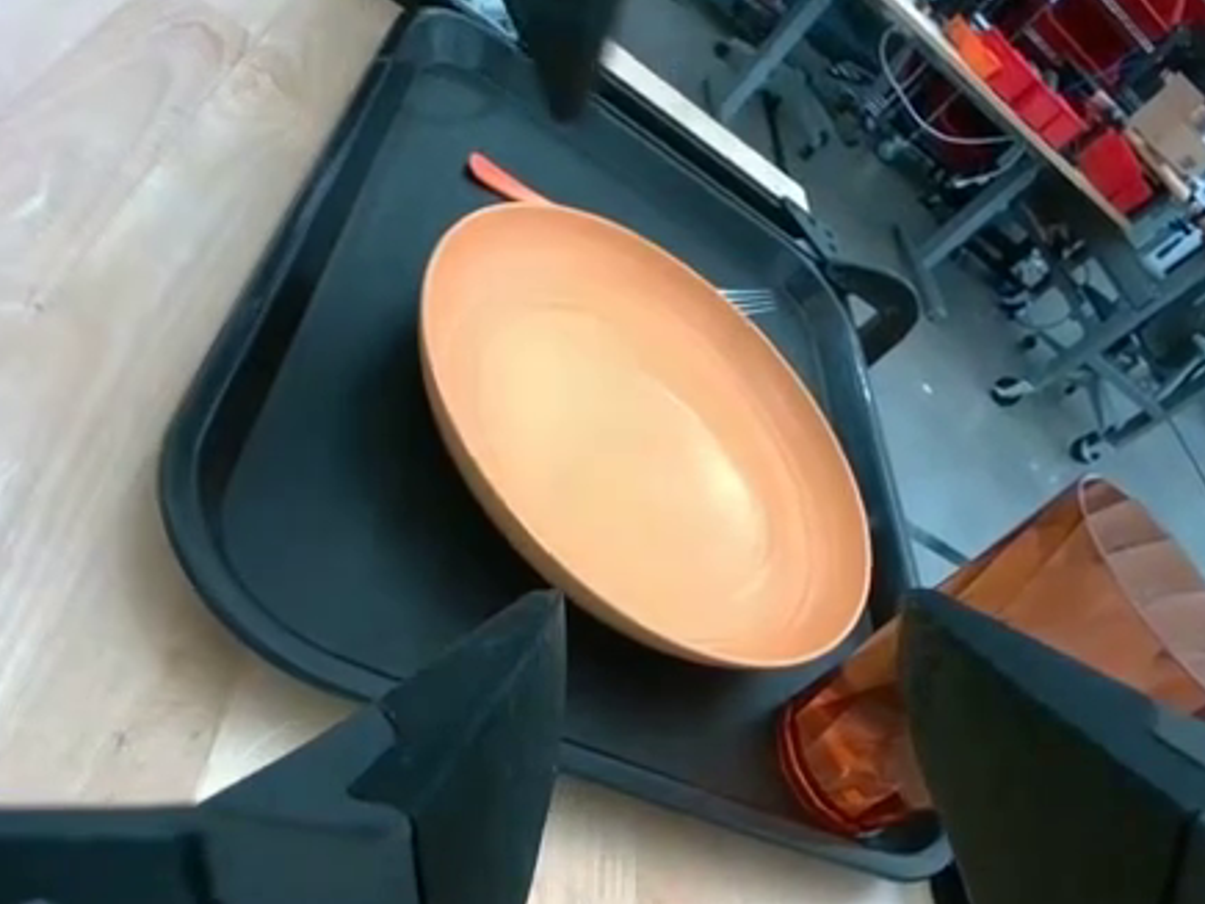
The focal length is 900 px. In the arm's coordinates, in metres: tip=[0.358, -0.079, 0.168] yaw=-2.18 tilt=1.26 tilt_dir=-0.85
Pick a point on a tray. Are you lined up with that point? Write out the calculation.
Tray: pixel (308, 443)
Going straight down, the gripper lands: below the picture
Error right in the picture ≈ -0.032 m
Error up in the picture ≈ 0.161 m
Picture right, in the arm's axes = (cos(yaw), sin(yaw)) = (cos(-2.18), sin(-2.18)) = (-0.572, -0.820)
Picture up, in the arm's axes = (-sin(yaw), cos(yaw)) = (0.820, -0.572)
Move = error right · picture right + error up · picture up = -0.032 · (-0.572, -0.820) + 0.161 · (0.820, -0.572) = (0.150, -0.066) m
New position = tip + move = (0.358, -0.079) + (0.150, -0.066) = (0.508, -0.145) m
Distance to move = √(0.150² + (-0.066)²) = 0.164 m
Lined up (within 0.02 m)? 0.164 ≥ 0.02, so no
